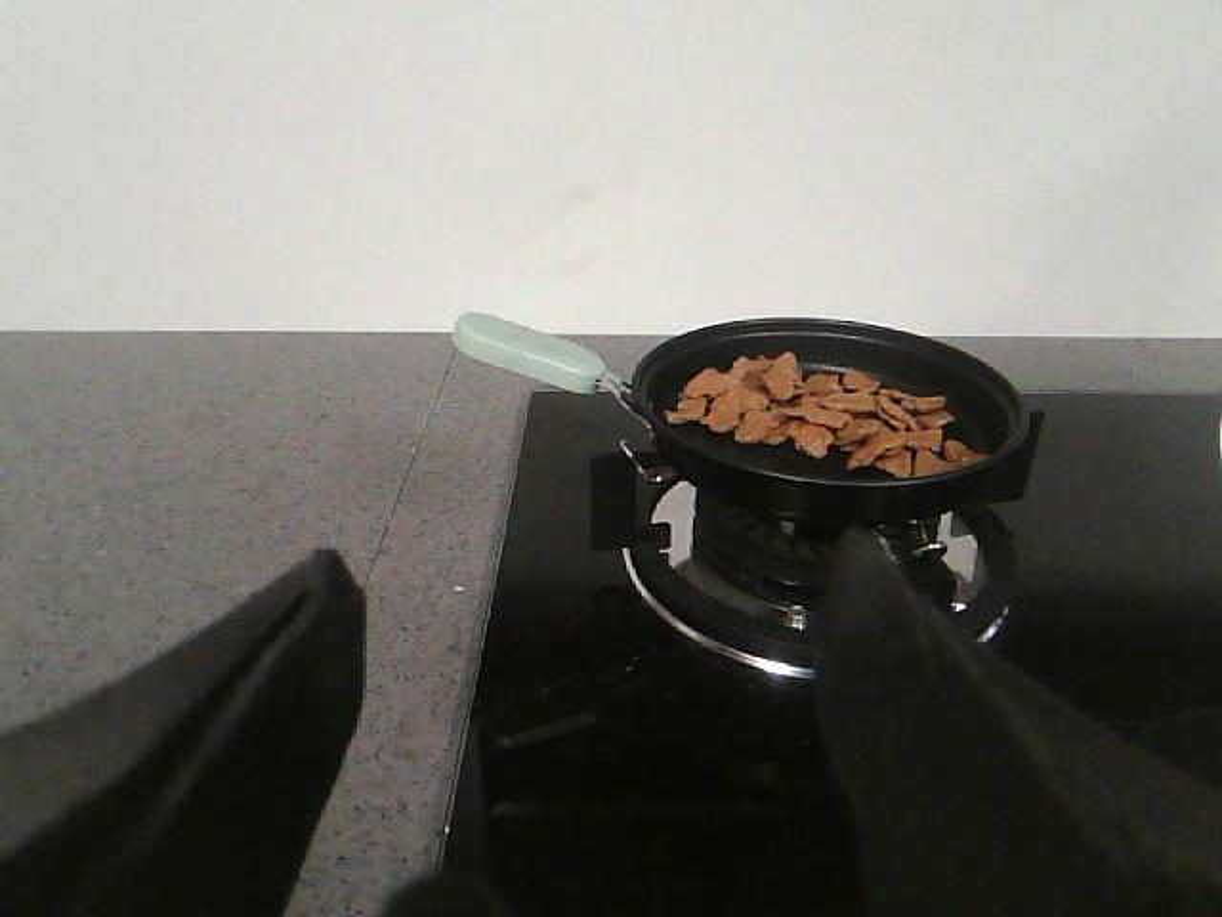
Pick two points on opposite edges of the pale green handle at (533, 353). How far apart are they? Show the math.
Actual span ≈ 6.3 cm
Edges: (455, 328), (602, 376)
Span in the image = √((602 - 455)² + (376 - 328)²) = 155 px
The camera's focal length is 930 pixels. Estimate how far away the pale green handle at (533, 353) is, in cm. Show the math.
Distance from the camera = focal length · actual span / span in the image = 930 · 6.3 / 155 = 37.8 cm
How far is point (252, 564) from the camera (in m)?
0.445
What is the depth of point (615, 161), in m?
0.631
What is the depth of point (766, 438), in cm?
41.0
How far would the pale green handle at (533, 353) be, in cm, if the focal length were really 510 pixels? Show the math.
Distance from the camera = focal length · actual span / span in the image = 510 · 6.3 / 155 = 20.7 cm
